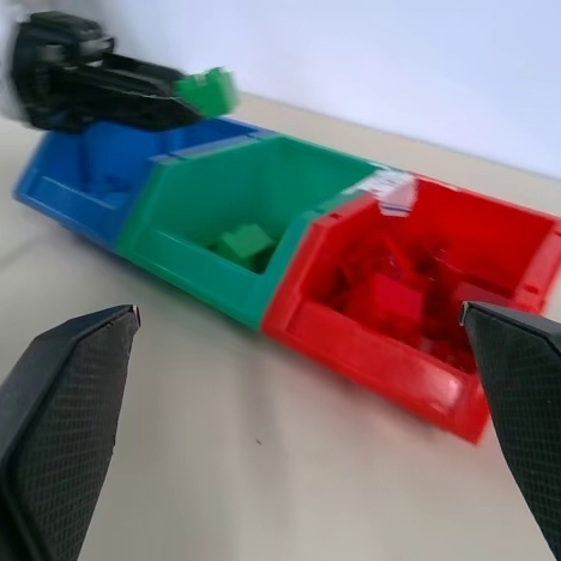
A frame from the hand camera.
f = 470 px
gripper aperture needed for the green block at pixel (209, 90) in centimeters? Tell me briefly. Maybe 3.0 centimetres.
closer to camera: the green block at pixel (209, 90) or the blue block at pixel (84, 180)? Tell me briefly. The green block is nearer the lens.
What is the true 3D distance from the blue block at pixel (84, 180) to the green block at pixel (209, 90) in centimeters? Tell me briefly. I get 16.6 centimetres.
